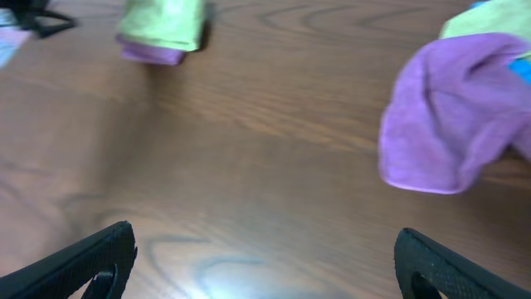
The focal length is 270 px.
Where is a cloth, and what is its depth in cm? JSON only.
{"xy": [458, 113], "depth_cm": 35.6}
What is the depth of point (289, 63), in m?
0.47
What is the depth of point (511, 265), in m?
0.28
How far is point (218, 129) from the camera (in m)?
0.46
